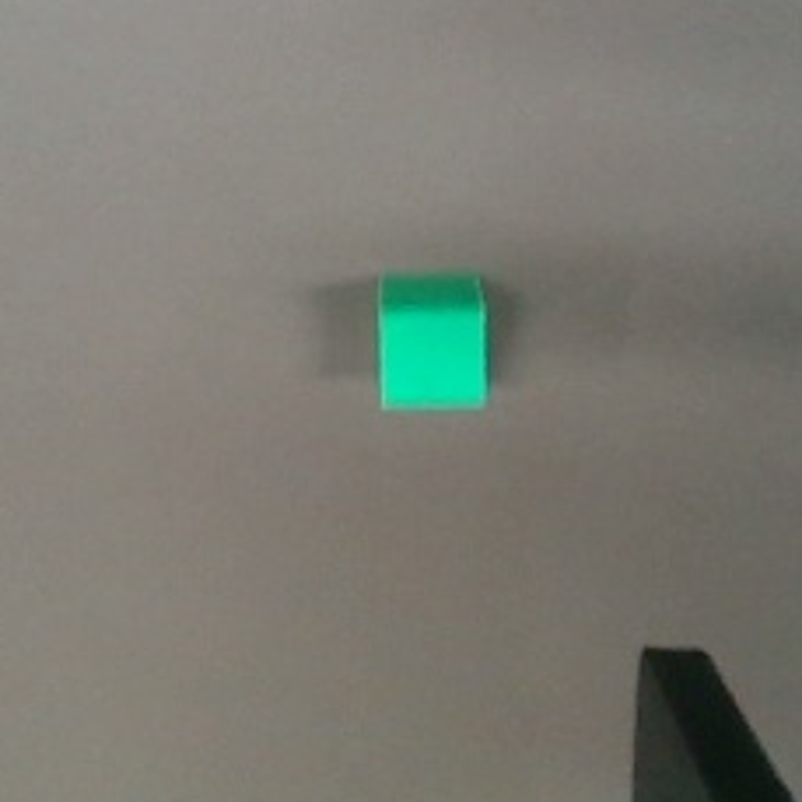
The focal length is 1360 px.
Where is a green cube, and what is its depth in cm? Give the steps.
Position in the image: (432, 309)
Opposite edges: (432, 274), (432, 408)
Size in pixels = 408 - 274 = 134 px
Real size ≈ 4.5 cm
Depth = focal length × real size / size in pixels = 1360 × 4.5 / 134 = 45.7 cm
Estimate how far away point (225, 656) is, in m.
0.519
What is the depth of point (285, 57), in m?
0.453
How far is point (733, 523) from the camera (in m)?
0.494
